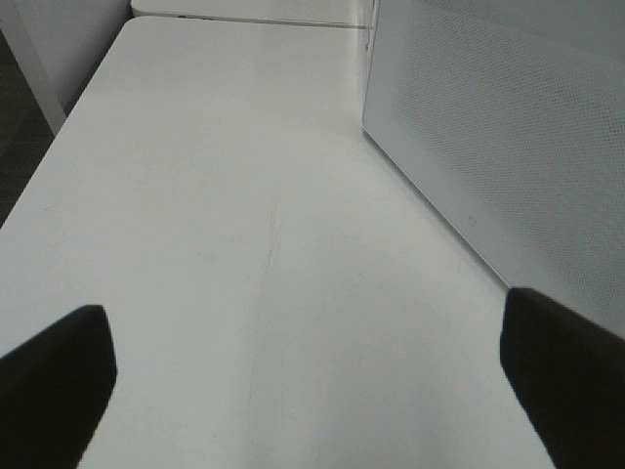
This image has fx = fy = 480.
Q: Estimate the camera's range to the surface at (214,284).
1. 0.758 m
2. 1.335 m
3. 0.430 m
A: 3
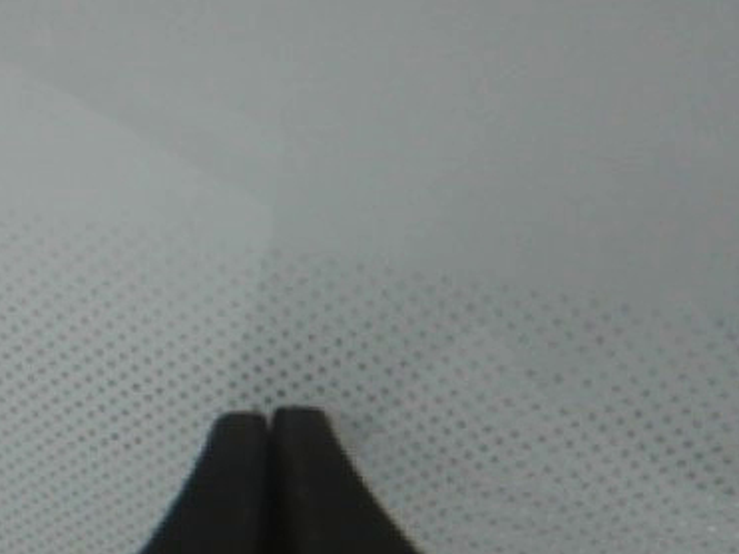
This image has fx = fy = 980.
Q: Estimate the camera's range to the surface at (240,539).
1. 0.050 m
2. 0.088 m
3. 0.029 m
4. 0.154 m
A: 2
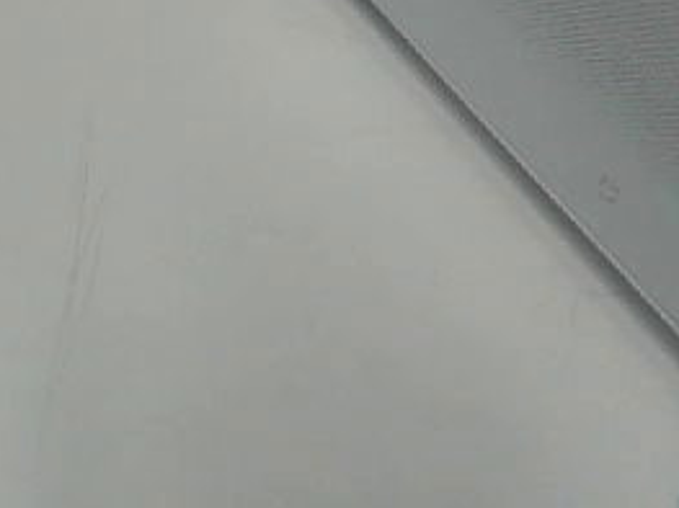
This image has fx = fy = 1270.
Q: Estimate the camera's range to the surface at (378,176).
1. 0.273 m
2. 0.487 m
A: 2
